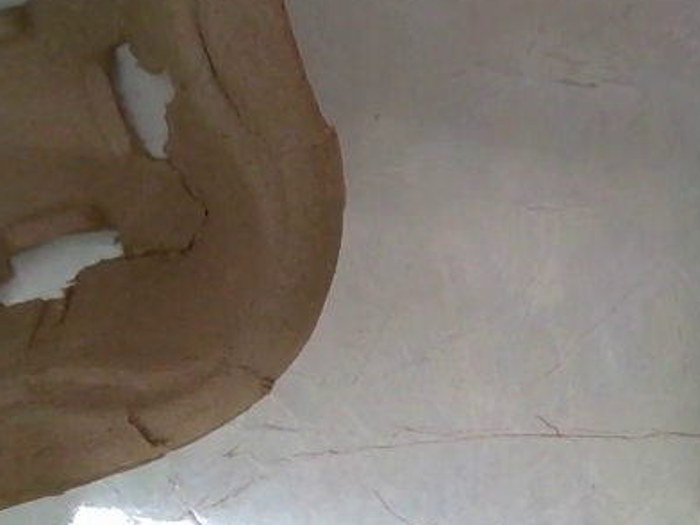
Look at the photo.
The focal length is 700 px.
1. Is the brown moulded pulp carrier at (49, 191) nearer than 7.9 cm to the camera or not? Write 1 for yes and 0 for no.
0
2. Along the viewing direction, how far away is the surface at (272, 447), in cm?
Looks like 15.6 cm.
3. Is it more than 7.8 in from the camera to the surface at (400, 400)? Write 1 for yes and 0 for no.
0
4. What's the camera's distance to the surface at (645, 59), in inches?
Estimated at 5.9 in.
